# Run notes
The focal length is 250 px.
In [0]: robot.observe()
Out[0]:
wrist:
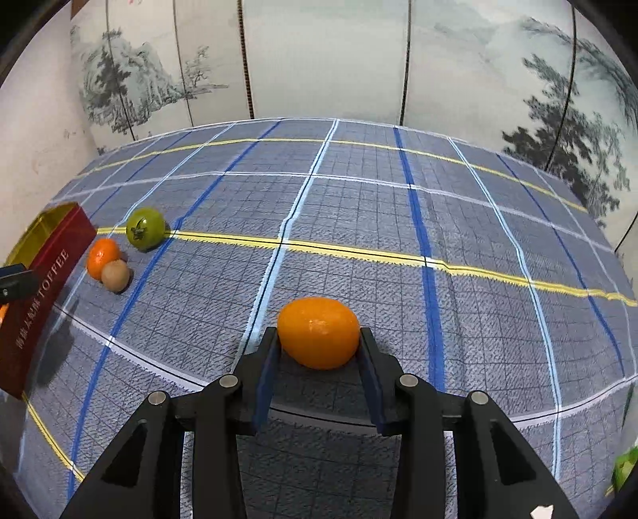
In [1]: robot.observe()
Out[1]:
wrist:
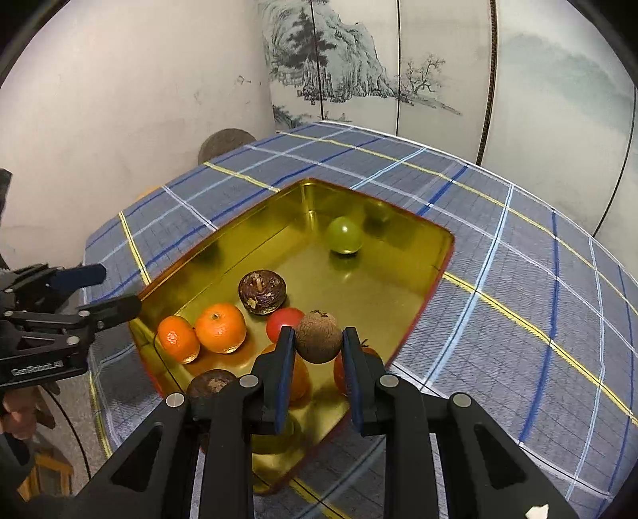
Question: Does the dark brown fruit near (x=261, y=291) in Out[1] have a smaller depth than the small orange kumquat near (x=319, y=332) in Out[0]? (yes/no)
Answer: no

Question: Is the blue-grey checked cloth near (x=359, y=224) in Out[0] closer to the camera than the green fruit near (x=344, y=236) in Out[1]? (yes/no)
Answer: yes

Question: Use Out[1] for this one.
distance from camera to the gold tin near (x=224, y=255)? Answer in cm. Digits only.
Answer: 22.5

